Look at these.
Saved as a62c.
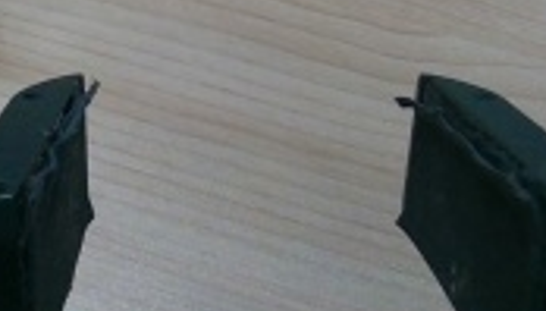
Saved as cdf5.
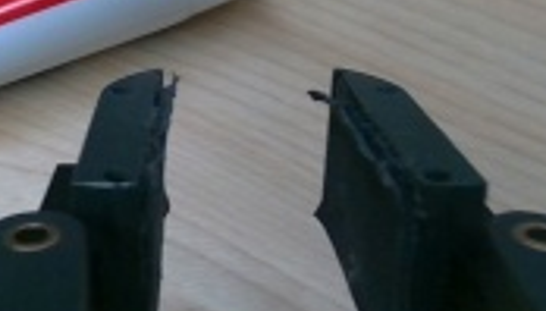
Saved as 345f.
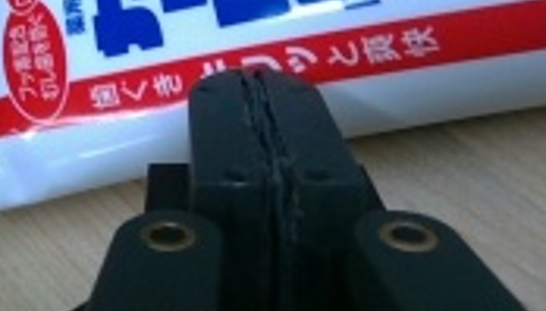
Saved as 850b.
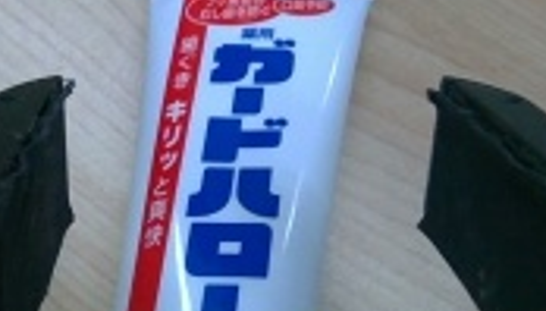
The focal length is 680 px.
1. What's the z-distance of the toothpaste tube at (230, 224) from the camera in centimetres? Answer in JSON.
{"answer_cm": 14.8}
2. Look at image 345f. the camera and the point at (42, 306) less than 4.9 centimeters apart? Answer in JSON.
{"answer": false}
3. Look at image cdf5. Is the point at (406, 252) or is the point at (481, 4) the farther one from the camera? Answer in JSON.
{"answer": "point at (481, 4)"}
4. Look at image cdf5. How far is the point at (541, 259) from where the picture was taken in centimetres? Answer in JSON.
{"answer_cm": 7.1}
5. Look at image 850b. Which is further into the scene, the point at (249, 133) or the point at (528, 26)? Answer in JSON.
{"answer": "point at (528, 26)"}
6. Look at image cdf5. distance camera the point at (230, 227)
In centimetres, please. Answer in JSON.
{"answer_cm": 15.8}
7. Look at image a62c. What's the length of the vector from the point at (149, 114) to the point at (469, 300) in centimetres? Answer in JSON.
{"answer_cm": 10.8}
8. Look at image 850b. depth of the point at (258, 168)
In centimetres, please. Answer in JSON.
{"answer_cm": 15.5}
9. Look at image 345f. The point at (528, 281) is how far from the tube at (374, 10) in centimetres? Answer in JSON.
{"answer_cm": 5.2}
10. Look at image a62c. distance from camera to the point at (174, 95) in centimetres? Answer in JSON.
{"answer_cm": 18.3}
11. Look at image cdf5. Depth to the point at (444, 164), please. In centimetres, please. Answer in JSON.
{"answer_cm": 8.0}
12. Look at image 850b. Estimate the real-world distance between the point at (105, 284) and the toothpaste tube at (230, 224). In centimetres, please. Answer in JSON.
{"answer_cm": 4.4}
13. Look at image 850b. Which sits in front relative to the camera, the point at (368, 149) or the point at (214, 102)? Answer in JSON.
{"answer": "point at (214, 102)"}
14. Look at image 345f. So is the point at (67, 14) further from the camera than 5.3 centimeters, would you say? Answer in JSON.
{"answer": true}
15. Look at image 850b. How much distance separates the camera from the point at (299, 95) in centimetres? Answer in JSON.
{"answer_cm": 16.5}
